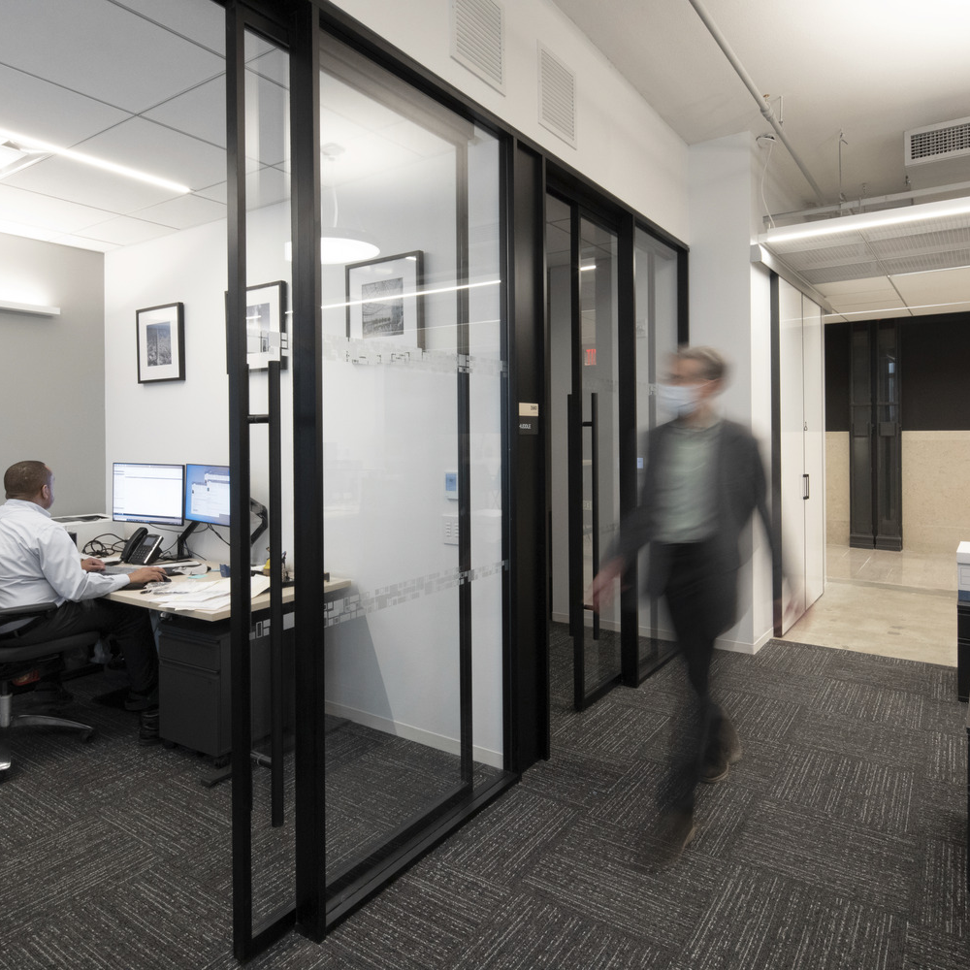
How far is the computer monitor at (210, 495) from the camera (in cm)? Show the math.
Edge pixels: (207, 465), (207, 523)
True span ≈ 30.3 cm
Span in pixels = 523 − 465 = 58 px
Focal length ≈ 720 px
Depth = focal length × true span ÷ span in pixels = 720 × 30.3 ÷ 58 = 376.1 cm
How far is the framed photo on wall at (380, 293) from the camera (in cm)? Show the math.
Edge pixels: (416, 250), (417, 348)
True span ≈ 28.3 cm
Span in pixels = √((417 − 416)² + (348 − 250)²) = 98 px
Depth = focal length × true span ÷ span in pixels = 720 × 28.3 ÷ 98 = 207.9 cm
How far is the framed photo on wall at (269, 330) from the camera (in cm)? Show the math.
Edge pixels: (265, 283), (266, 368)
True span ≈ 20.5 cm
Span in pixels = √((266 − 265)² + (368 − 283)²) = 85 px
Depth = focal length × true span ÷ span in pixels = 720 × 20.5 ÷ 85 = 173.6 cm
